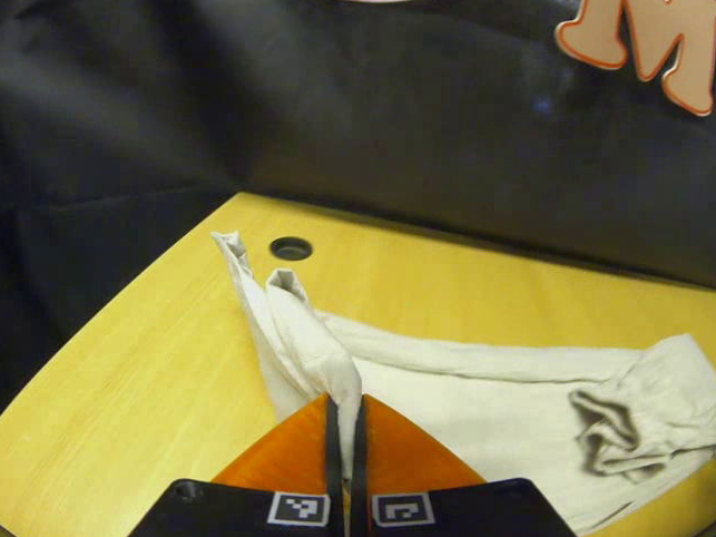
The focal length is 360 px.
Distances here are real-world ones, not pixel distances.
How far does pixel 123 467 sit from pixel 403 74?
52.4 cm

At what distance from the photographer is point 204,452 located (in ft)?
0.732

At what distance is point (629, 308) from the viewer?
0.451 meters

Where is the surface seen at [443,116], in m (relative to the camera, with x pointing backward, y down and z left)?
(-0.389, -0.208, -0.106)

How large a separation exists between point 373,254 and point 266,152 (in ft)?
0.738

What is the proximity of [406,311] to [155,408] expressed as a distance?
0.289 m

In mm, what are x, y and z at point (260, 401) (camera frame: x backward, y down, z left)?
(-277, 130, 82)

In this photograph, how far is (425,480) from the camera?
3.26 inches

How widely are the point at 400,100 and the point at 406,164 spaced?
9.7cm

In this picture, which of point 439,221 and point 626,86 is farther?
point 439,221

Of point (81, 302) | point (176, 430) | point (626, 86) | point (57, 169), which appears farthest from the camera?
point (81, 302)

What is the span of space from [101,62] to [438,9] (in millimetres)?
457

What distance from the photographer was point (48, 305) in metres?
0.492

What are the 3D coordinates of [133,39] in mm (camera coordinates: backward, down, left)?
(-318, -352, 312)

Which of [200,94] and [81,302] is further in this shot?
[81,302]

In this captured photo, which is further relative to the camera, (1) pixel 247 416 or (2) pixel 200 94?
(2) pixel 200 94

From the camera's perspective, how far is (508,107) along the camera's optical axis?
36.0 centimetres

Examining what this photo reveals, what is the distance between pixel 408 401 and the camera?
11.34 inches

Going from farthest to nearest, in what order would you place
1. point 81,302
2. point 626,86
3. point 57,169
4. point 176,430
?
1. point 81,302
2. point 57,169
3. point 626,86
4. point 176,430

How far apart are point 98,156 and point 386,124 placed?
42.7 cm

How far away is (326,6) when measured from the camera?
1.004 ft

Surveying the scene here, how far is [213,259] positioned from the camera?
0.437 m

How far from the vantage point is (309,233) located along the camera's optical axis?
20.37 inches
